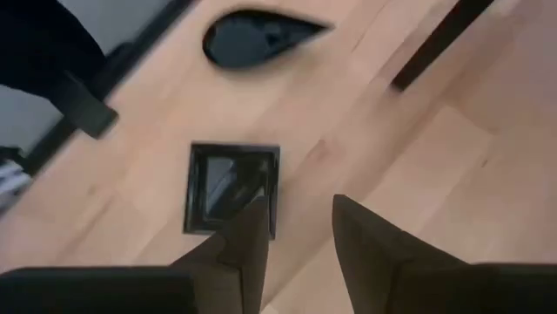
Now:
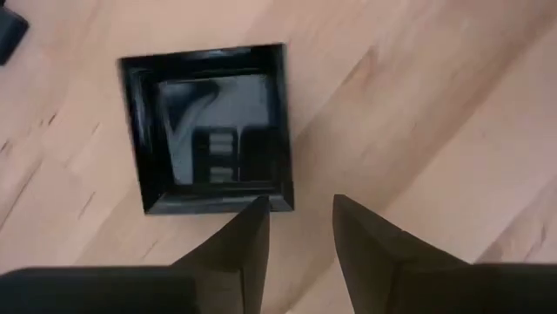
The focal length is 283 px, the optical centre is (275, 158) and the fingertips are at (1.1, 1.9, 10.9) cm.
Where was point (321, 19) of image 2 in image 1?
[293, 122]
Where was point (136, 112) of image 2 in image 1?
[191, 173]
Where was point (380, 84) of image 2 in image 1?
[327, 160]
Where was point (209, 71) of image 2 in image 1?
[236, 154]
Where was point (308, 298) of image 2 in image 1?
[283, 294]
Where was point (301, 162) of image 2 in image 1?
[281, 205]
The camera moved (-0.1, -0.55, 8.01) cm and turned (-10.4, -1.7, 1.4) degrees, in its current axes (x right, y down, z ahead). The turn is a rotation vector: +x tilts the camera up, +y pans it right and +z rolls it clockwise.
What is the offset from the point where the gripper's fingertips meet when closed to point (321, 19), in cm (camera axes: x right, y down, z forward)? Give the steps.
In image 1: (293, 122)
Lens distortion: small
Corrected for the turn = (293, 122) rotated by (10.4, 1.7, -1.4) degrees = (301, 67)
Shift in y = 67 - 19 = 48 px
Pixels from centre = 67 - 158 = -91 px
Depth = (focal length × move down - pixels from centre × move ahead) / shift = (283 × (-0.55) - (-91) × 8.01) / 48 = (-155.65 - (-728.91)) / 48 = 573.26 / 48 = 11.9 cm
Right of the camera = (x - centre x) × depth / focal length = (321 - 275) × 11.9 / 283 = 1.9 cm
Down from the camera = (y - centre y) × depth / focal length = (19 - 158) × 11.9 / 283 = -5.8 cm
Offset = (right, down, depth) - fingertips = (1.9, -5.8, 11.9) - (1.1, 1.9, 10.9) = (0.8, -7.7, 1.0) cm
Would the fingertips close on that exact spot? no
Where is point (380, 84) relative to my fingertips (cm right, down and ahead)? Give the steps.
In image 1: (327, 160)
Lens distortion: small
Corrected for the turn = (327, 160) rotated by (10.4, 1.7, -1.4) degrees = (336, 107)
Shift in x = 336 - 380 = -44 px
Pixels from centre = 336 - 275 = 61 px
Depth = (focal length × move right - pixels from centre × move ahead) / shift = (283 × (-0.1) - 61 × 8.01) / (-44) = (-28.3 - 488.61) / (-44) = -516.91 / (-44) = 11.7 cm
Right of the camera = (x - centre x) × depth / focal length = (380 - 275) × 11.7 / 283 = 4.3 cm
Down from the camera = (y - centre y) × depth / focal length = (84 - 158) × 11.7 / 283 = -3.1 cm
Offset = (right, down, depth) - fingertips = (4.3, -3.1, 11.7) - (1.1, 1.9, 10.9) = (3.2, -5.0, 0.8) cm
Would the fingertips close on that exact spot? no
